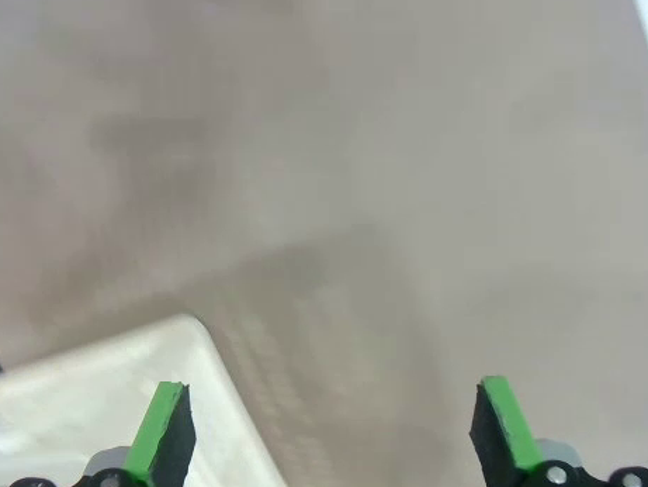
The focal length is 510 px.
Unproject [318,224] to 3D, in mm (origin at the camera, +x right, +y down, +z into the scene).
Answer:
(-4, -13, 339)

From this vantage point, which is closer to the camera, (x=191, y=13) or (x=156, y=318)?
(x=191, y=13)

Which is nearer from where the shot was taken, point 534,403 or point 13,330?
point 534,403

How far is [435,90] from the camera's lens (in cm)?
30.7

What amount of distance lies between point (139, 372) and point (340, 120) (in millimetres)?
207

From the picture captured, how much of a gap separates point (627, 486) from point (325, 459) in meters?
0.343

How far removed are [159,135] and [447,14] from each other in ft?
0.677

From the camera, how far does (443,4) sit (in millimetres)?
290

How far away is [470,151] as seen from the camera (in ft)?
1.032

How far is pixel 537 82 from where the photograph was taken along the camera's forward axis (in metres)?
0.297

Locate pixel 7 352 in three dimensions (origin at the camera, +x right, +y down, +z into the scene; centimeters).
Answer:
(-29.4, 10.0, 40.4)

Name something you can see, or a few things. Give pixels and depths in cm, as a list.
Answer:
- basket (96,403): 27.8 cm

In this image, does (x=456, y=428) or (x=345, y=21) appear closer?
(x=345, y=21)

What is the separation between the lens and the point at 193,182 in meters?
0.340

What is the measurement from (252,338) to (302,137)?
0.150m

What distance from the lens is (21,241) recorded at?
0.369 meters

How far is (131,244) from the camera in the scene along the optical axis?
35.8 cm

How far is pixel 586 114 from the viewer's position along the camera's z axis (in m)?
0.298
